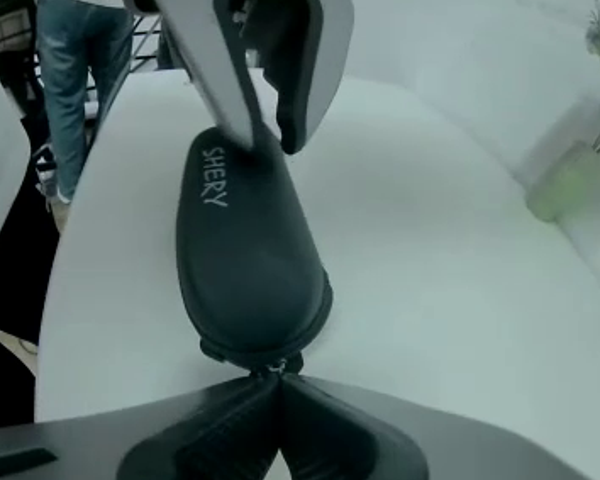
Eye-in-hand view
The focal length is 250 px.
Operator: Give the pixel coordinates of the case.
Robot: (243,245)
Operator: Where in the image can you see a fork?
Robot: Not in view
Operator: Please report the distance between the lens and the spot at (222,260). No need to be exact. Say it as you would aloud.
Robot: Eleven centimetres
